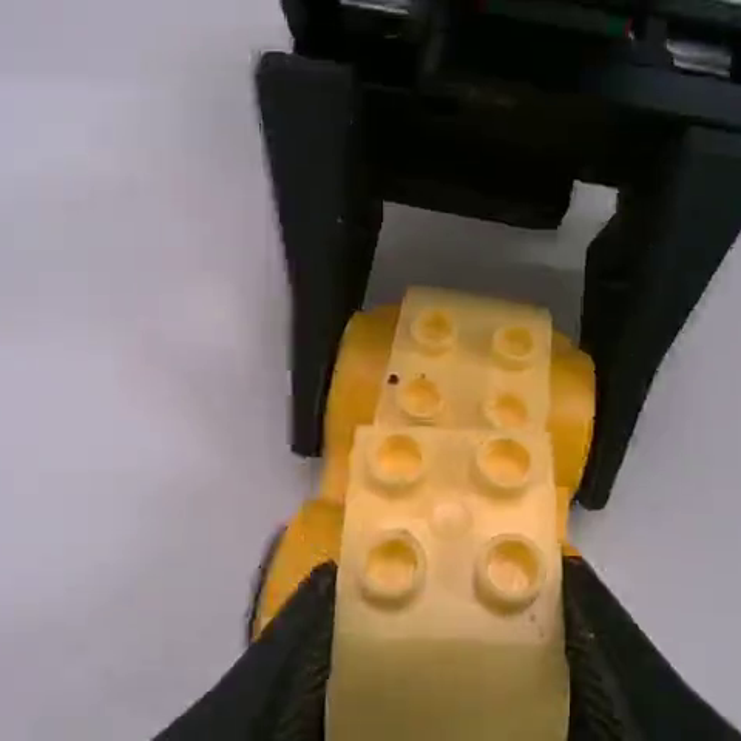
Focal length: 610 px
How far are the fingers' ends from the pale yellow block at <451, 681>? Approximately 1.8 cm.
